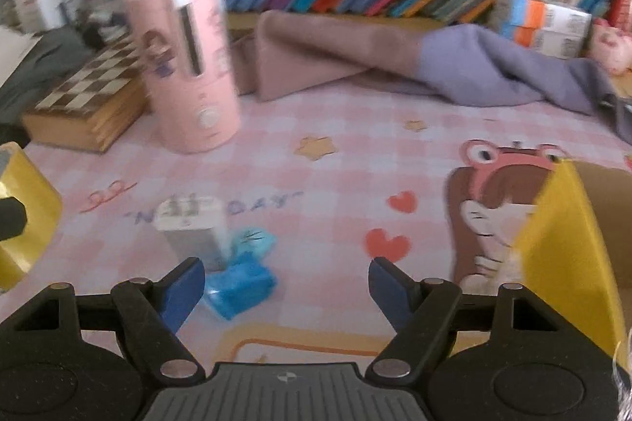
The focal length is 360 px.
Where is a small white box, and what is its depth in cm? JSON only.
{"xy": [195, 231], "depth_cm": 22.7}
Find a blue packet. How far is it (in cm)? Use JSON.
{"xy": [241, 282], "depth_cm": 22.1}
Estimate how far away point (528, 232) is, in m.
0.174
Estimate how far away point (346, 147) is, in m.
0.345
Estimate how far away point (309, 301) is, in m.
0.234
